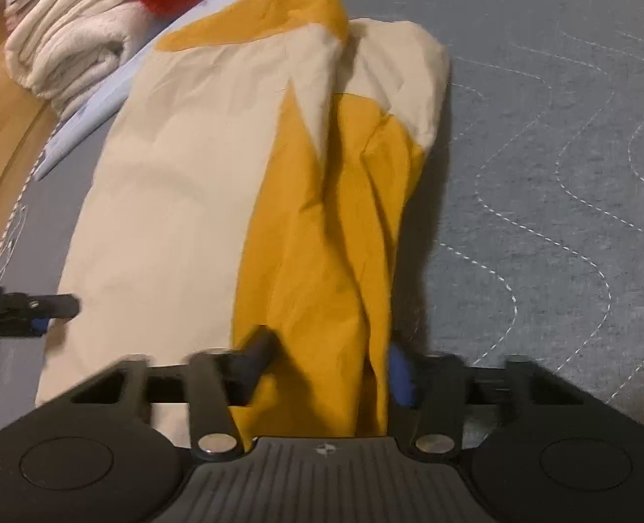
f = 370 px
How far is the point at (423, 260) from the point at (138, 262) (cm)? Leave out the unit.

17.4

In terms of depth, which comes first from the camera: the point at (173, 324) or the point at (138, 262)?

point at (173, 324)

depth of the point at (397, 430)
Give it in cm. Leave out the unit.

13.8

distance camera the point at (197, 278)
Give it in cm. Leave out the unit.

18.3

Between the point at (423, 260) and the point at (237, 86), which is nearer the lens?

point at (423, 260)

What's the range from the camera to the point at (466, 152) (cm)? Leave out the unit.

21.8

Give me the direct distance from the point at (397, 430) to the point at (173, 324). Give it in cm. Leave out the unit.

12.3

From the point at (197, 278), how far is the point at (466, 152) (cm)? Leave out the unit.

17.9

